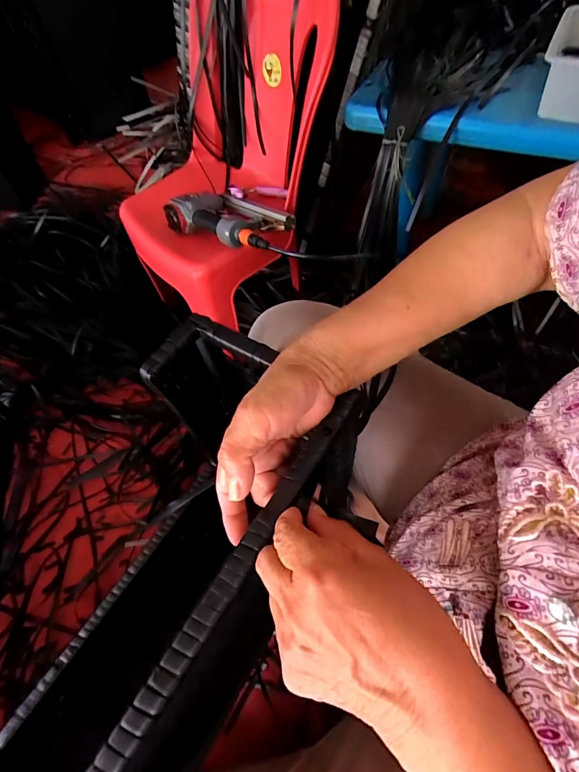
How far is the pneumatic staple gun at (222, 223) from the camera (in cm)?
73.3
